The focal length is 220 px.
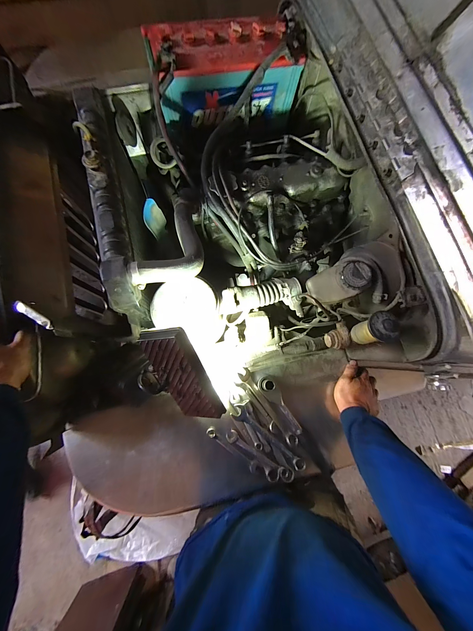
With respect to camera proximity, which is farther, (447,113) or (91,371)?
(91,371)

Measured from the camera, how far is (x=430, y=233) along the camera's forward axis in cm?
42.3

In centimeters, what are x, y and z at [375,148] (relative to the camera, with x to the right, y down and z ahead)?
(30.1, -36.2, 48.6)

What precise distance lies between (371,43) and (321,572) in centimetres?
89.6

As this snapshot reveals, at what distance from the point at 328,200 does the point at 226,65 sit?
44.3 cm

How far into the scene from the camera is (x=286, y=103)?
0.694 m

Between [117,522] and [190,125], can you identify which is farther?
[117,522]

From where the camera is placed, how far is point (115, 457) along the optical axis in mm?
503

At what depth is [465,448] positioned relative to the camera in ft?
4.062

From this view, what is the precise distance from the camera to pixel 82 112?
53.3 centimetres

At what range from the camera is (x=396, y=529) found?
0.971ft

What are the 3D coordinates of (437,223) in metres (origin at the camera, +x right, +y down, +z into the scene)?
(0.368, -0.168, 0.412)

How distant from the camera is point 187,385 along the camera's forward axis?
430 millimetres

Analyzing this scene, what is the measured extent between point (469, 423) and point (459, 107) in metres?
1.613

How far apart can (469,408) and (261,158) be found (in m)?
1.695

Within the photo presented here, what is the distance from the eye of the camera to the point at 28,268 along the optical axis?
0.494 m

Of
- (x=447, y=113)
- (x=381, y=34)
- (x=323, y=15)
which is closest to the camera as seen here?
(x=447, y=113)

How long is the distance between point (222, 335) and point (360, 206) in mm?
576

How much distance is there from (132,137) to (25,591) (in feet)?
6.687

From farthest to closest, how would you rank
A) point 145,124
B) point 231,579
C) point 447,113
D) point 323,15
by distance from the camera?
1. point 145,124
2. point 323,15
3. point 447,113
4. point 231,579

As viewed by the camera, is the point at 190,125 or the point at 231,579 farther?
the point at 190,125

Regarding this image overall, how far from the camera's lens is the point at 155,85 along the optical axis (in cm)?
55.0

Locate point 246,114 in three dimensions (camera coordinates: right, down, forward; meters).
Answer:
(0.030, -0.573, 0.639)
